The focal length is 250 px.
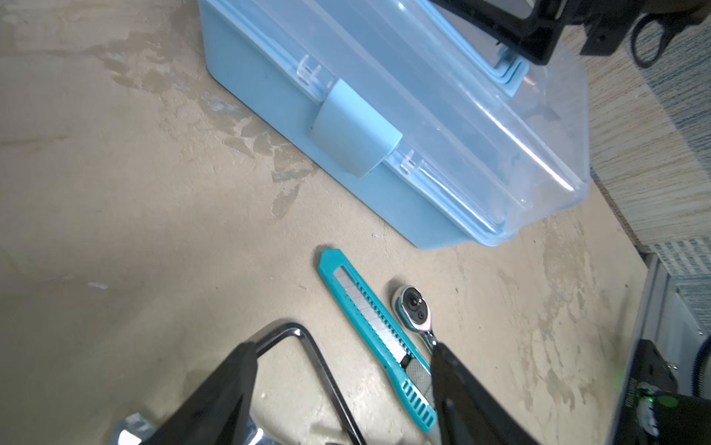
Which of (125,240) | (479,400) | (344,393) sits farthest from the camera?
(344,393)

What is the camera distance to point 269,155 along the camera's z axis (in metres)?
0.203

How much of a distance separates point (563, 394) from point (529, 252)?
0.142 metres

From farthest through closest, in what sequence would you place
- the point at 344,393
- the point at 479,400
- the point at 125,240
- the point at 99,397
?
the point at 344,393 → the point at 125,240 → the point at 99,397 → the point at 479,400

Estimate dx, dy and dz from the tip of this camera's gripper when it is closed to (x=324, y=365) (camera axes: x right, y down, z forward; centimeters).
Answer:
(-1.1, 4.7, 7.9)

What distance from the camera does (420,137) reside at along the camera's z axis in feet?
0.480

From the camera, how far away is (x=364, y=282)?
0.196 metres

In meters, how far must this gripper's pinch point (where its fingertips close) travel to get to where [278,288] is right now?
0.095

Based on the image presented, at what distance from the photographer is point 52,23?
0.544 ft

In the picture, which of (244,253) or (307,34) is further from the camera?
(244,253)

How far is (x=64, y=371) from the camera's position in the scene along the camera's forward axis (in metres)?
0.126

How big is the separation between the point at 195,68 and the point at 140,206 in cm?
11.3

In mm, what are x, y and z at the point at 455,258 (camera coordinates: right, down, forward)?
(118, 42, 256)

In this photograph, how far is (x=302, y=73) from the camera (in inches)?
5.59

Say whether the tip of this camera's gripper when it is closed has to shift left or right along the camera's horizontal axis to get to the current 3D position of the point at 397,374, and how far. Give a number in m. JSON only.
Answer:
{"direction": "right", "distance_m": 0.042}

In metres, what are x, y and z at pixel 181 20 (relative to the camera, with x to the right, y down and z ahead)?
(-0.132, -0.151, 0.206)

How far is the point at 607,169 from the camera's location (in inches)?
18.56

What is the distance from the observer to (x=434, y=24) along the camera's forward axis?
0.377 ft

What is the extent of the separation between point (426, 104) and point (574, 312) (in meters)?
0.351

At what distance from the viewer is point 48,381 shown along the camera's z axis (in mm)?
123

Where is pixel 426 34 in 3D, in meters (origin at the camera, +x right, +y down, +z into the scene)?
(0.039, -0.077, 0.113)

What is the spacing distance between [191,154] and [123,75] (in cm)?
7.0

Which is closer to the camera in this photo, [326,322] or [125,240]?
[125,240]

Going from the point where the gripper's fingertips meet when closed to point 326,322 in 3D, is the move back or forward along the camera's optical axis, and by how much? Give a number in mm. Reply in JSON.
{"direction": "forward", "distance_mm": 91}

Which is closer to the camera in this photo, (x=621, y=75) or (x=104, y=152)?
(x=104, y=152)

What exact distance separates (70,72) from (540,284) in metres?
0.472

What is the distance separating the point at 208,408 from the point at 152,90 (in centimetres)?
20.3
